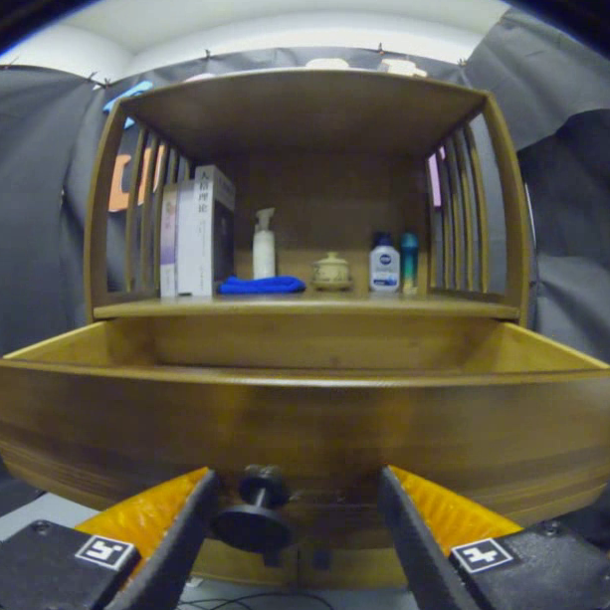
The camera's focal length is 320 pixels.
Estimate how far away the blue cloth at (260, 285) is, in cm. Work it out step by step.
Physical size ~ 14.6 cm
Endpoints: (221, 285), (305, 285)
Size in the image = 305 - 221 = 84 px
Distance = focal length * physical size / size in the image = 320 * 14.6 / 84 = 55.6 cm
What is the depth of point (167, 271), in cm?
52.4
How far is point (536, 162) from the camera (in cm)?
66.8
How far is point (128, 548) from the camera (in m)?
0.063
